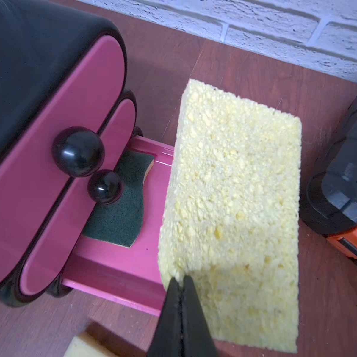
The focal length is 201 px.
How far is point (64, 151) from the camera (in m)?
0.122
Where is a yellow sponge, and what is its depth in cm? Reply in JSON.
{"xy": [231, 200], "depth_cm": 10.3}
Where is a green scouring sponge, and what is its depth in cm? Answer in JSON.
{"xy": [120, 210], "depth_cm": 23.7}
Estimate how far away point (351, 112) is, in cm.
29.4
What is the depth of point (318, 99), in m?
0.380
